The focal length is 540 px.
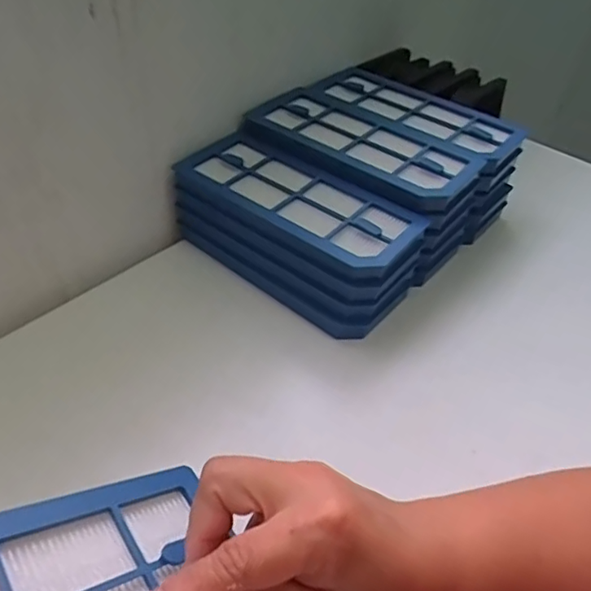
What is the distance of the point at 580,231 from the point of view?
2.295 ft

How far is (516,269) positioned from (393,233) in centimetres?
41.4

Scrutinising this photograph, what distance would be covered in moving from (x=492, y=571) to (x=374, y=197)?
11.45 inches

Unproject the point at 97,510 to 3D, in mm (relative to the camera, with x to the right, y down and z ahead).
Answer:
(-88, 96, 241)

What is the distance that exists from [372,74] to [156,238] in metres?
0.294

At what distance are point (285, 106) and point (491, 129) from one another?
0.197m

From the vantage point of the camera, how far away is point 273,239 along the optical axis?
436 millimetres

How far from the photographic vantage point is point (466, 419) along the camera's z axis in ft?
3.002

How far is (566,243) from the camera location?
722 millimetres

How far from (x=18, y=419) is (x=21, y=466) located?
5.0cm

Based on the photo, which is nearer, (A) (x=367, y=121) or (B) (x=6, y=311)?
(B) (x=6, y=311)

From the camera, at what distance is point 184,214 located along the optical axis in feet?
1.610

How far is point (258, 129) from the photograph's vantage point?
499 mm

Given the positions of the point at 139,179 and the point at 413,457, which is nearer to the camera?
the point at 139,179

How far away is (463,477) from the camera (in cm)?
92.7

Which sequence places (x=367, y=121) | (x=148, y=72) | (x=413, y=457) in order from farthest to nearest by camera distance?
(x=413, y=457)
(x=367, y=121)
(x=148, y=72)

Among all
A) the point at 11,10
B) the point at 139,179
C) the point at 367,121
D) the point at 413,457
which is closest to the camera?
the point at 11,10

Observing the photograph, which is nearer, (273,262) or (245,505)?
(245,505)

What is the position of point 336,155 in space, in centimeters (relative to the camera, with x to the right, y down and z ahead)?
(3.5, -12.0, 46.7)

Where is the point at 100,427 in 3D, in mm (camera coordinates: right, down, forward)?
(-218, 148, 606)

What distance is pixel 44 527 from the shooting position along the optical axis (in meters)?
0.222

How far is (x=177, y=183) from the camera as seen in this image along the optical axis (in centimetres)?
47.5

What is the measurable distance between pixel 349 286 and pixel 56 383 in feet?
1.200
